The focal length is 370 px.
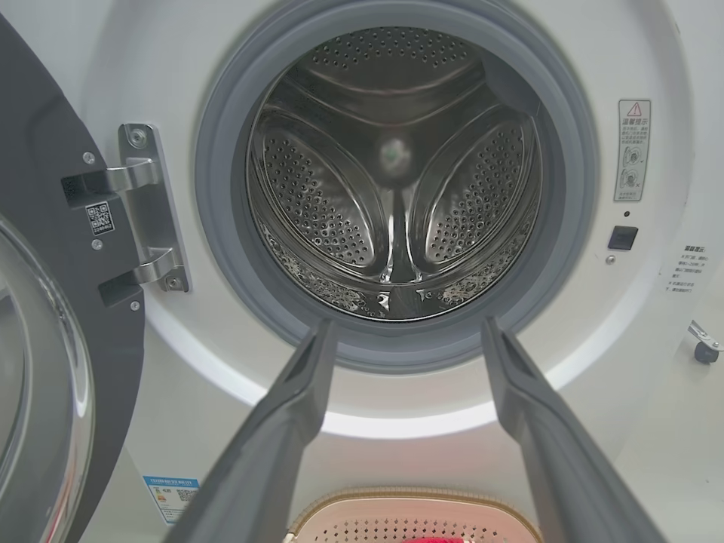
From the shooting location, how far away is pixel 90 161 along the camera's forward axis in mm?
243

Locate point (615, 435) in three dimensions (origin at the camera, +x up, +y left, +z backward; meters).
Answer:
(-0.180, -0.278, -0.364)

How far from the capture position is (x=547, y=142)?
274mm

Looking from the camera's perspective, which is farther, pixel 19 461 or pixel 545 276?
pixel 545 276

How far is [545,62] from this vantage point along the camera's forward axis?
240 millimetres

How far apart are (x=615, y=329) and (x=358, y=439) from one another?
0.908 feet

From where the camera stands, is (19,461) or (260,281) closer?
(19,461)

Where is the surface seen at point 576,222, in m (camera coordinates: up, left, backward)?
(0.039, -0.173, -0.282)

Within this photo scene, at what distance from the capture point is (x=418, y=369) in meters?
0.365

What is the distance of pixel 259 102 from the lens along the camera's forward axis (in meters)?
0.278

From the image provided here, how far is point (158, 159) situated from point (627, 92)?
335 mm

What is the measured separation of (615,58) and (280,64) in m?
0.224

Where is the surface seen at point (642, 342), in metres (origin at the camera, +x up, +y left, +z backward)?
(-0.066, -0.262, -0.314)

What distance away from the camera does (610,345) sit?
31.6 centimetres

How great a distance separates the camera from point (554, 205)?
0.942 ft

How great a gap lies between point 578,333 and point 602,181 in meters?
0.138

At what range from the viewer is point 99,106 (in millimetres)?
259

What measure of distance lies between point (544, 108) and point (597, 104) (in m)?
0.037

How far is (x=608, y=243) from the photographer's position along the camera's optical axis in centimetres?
28.9

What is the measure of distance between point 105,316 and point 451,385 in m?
0.293

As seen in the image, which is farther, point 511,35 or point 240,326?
point 240,326
